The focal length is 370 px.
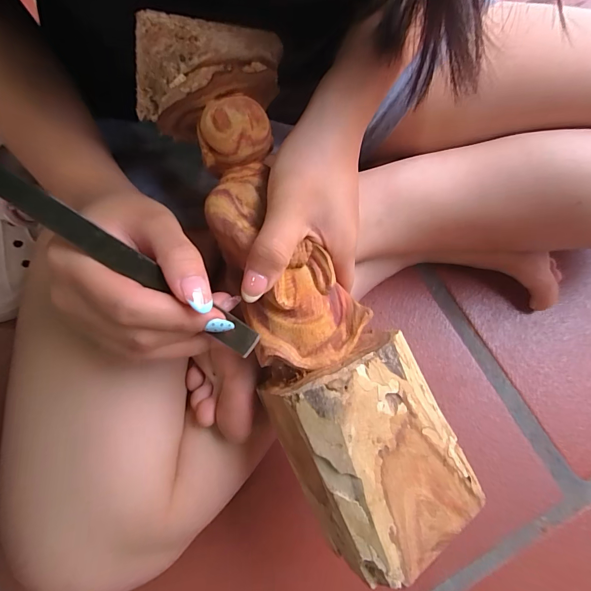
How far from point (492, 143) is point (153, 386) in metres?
0.320

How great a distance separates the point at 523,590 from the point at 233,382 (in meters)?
0.335

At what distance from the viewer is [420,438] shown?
0.205 meters

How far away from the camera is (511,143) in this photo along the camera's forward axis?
0.951 feet

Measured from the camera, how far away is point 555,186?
10.84 inches

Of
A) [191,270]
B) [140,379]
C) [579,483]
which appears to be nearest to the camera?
[191,270]

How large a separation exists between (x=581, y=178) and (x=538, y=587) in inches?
13.97

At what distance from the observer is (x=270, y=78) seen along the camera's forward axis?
212 millimetres

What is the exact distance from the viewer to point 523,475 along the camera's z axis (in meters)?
0.359

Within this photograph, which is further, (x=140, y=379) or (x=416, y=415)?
(x=140, y=379)

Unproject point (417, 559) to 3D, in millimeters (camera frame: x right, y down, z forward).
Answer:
(64, 138, 197)

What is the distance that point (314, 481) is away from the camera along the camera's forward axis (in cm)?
20.9

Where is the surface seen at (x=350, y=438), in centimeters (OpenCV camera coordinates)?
(2.7, 7.1, 18.6)

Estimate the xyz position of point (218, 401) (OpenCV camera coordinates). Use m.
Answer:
(-0.052, 0.070, 0.247)

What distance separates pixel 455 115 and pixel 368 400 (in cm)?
26.1

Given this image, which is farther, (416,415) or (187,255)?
(416,415)

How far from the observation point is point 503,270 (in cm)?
38.0

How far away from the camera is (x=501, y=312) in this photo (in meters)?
0.395

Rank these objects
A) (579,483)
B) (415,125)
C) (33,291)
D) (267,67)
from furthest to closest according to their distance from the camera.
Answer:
(579,483) > (415,125) > (33,291) > (267,67)

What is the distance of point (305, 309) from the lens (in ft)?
0.696

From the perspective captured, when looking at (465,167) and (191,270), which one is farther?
(465,167)

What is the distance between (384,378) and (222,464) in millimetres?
136

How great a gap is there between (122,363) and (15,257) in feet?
0.723
